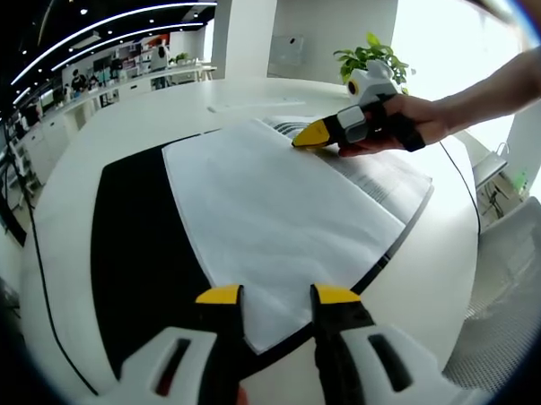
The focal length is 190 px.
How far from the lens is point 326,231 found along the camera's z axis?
0.537ft

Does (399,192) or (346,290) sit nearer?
(346,290)

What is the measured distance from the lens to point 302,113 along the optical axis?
0.43 metres

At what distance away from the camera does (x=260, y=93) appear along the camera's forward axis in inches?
22.39

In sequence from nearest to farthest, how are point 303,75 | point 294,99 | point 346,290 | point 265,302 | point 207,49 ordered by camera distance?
point 346,290
point 265,302
point 294,99
point 303,75
point 207,49

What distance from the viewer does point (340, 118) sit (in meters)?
0.20

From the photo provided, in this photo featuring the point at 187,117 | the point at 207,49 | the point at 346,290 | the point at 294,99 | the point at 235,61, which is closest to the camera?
the point at 346,290

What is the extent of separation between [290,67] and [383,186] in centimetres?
336.8

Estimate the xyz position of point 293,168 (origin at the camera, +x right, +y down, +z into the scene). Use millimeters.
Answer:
(28, -42, 227)

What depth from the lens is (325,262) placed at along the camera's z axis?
0.465 feet

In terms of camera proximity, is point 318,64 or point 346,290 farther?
point 318,64

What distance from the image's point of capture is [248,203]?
182 mm

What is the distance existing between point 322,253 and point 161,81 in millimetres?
4537

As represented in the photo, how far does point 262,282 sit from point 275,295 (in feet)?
0.04

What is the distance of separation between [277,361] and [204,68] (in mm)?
2607

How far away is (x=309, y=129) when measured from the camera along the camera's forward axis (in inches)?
8.83

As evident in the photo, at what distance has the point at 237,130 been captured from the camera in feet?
0.99

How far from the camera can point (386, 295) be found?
0.12 m

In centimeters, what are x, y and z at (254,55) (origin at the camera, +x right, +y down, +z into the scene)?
(-26.3, -218.9, 217.8)

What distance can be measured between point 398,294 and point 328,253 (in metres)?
0.08

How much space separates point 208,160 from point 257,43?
2.92m

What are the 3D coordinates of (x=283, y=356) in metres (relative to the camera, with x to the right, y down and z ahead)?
(0.007, 0.098, 0.090)

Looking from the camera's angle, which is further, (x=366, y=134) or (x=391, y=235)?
(x=366, y=134)
